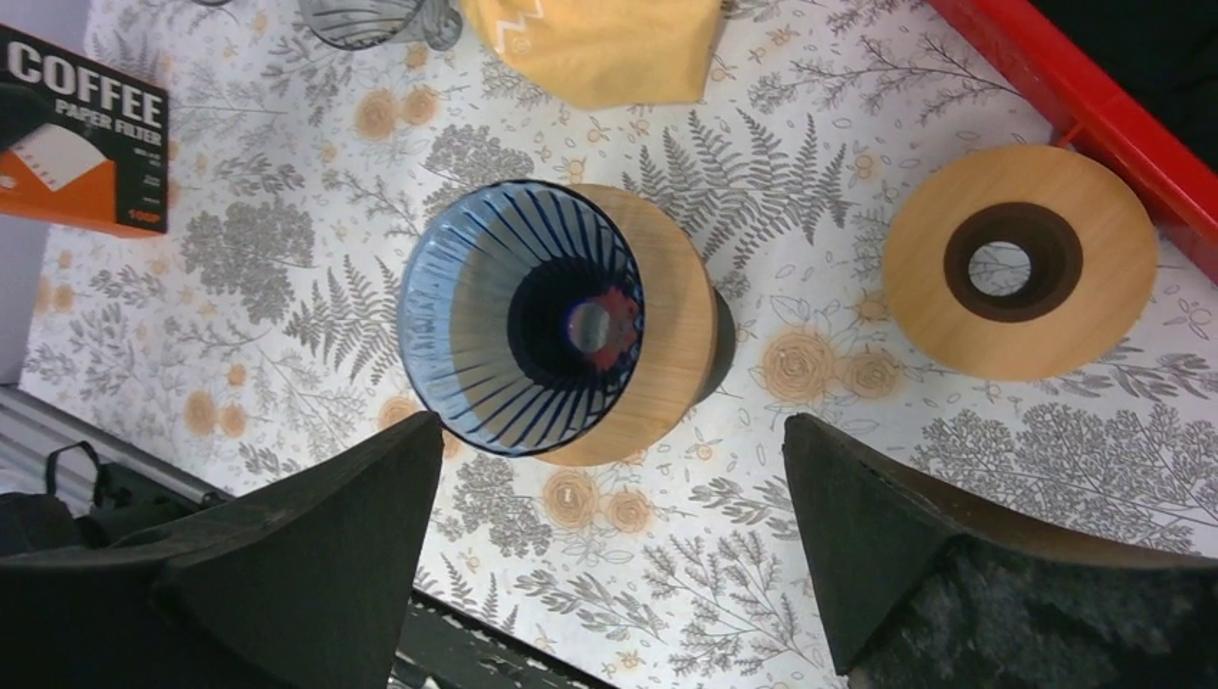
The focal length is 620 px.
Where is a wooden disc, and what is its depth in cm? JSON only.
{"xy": [1033, 197], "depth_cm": 30.7}
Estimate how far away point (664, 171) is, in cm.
39.9
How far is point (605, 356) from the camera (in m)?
0.270
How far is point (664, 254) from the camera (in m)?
0.249
